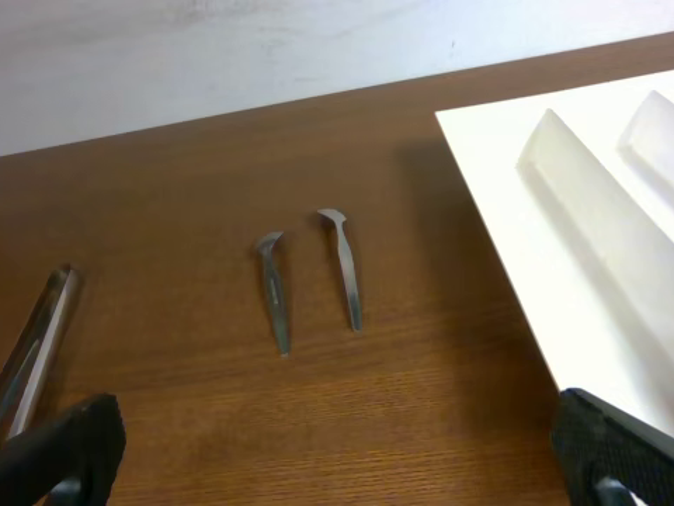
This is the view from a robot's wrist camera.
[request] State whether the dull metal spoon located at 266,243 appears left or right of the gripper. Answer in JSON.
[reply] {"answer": "left"}
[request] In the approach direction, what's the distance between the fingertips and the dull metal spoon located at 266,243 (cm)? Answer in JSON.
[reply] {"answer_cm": 27.0}
